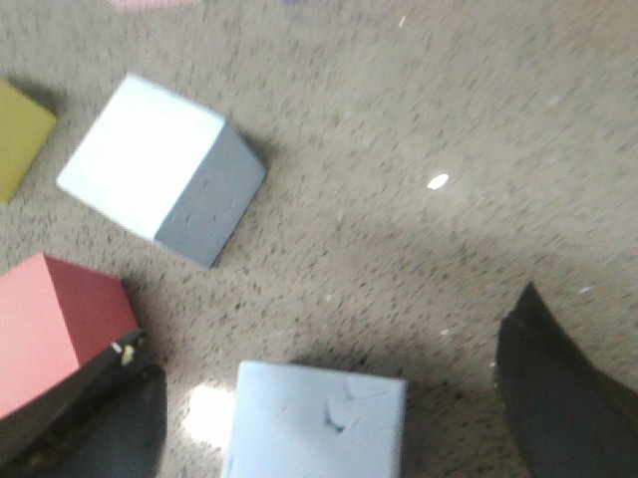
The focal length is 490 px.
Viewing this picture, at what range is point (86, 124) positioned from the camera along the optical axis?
0.994 feet

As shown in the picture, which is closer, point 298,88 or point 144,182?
point 144,182

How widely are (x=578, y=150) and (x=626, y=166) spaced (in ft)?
0.070

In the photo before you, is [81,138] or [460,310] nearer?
[460,310]

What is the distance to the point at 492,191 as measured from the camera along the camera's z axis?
0.782ft

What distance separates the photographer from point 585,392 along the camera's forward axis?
0.080 metres

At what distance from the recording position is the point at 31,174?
0.300 metres

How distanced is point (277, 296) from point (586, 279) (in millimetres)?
142

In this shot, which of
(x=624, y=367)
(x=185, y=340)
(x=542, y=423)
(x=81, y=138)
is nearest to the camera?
(x=542, y=423)

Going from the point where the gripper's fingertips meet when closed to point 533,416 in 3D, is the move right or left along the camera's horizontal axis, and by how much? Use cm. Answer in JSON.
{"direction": "right", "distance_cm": 3.9}

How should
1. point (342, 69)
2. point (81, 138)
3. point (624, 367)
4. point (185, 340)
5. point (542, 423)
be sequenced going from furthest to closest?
point (81, 138)
point (342, 69)
point (185, 340)
point (624, 367)
point (542, 423)

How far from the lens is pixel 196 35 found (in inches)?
11.99

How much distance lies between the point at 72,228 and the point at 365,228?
0.169 m

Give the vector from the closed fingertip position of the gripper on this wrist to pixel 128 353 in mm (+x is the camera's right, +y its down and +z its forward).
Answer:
(-41, -6, -16)

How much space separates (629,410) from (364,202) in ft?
0.598

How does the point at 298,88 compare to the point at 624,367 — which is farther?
the point at 298,88

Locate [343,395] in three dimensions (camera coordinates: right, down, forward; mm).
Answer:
(9, 54, 157)

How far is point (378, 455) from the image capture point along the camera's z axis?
0.150m

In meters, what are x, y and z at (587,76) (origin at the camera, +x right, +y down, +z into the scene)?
(0.134, -0.075, 0.244)

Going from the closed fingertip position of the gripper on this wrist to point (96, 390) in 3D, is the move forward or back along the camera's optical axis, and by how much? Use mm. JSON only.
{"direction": "back", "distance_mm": 29}

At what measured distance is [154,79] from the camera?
0.303 metres

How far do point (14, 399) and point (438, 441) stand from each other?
0.174m

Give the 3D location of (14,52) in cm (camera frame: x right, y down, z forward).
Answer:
(-20.3, -11.8, 33.3)

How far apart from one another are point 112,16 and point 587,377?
13.42 inches

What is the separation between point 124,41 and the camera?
316 millimetres

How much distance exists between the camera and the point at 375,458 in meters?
0.151

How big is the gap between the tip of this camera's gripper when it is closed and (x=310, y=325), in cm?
12.3
